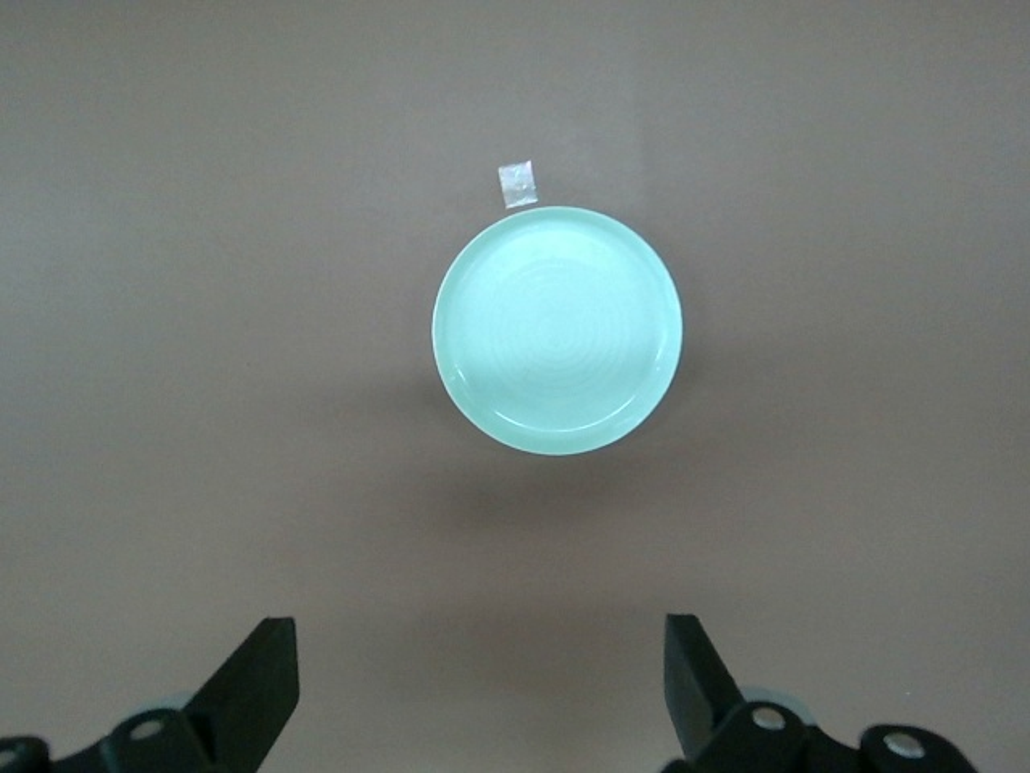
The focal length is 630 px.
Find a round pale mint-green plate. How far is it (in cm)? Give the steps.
Position in the image: (556, 314)
Edge pixels: (433, 330), (681, 330)
Size in the image = 681 - 433 = 248 px
True size ≈ 18.4 cm
Depth = focal length · true size / size in the image = 630 · 18.4 / 248 = 46.7 cm
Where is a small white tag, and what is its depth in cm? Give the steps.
Position in the image: (517, 176)
Edge pixels: (514, 165), (521, 205)
Size in the image = √((521 - 514)² + (205 - 165)²) = 41 px
True size ≈ 2.8 cm
Depth = focal length · true size / size in the image = 630 · 2.8 / 41 = 43.0 cm
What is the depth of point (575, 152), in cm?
44.4
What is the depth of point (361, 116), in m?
0.441
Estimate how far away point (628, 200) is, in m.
0.451
